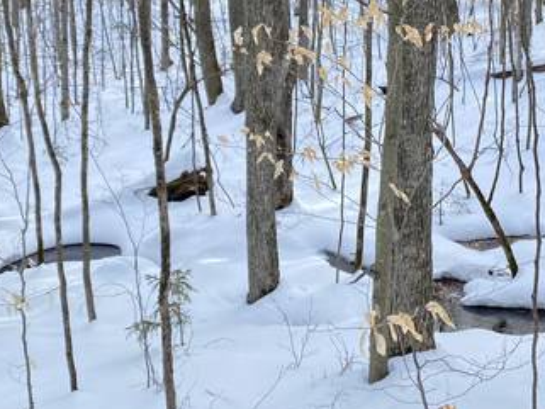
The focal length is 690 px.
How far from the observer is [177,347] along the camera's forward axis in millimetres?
4993

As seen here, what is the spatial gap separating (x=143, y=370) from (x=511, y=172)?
6.17 meters

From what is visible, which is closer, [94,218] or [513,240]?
[513,240]

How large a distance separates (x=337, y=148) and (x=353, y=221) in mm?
3176

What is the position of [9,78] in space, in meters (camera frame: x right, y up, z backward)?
(-6.78, 3.28, -17.87)

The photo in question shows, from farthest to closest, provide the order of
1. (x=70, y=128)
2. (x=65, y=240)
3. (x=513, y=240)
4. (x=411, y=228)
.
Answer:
(x=70, y=128) → (x=65, y=240) → (x=513, y=240) → (x=411, y=228)

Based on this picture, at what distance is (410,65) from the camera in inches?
142

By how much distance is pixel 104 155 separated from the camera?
12.3 meters

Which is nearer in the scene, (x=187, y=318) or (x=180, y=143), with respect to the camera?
(x=187, y=318)

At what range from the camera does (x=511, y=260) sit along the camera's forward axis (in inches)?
245

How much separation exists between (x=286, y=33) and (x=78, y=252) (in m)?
4.41

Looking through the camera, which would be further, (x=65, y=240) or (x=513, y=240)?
(x=65, y=240)

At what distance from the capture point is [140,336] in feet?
15.5

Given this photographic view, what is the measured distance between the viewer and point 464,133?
35.1 feet

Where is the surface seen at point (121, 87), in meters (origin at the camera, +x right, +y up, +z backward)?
(-4.03, 3.16, -18.37)

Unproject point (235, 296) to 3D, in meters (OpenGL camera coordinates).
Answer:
(-0.31, -0.76, -6.00)

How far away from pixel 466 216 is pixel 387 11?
5.68 meters

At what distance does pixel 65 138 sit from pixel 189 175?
531cm

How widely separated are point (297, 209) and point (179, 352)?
11.8ft

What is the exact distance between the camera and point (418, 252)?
13.1 feet

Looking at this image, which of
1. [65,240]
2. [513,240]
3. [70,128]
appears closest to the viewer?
[513,240]

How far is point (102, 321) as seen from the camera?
583cm

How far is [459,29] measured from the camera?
2812mm
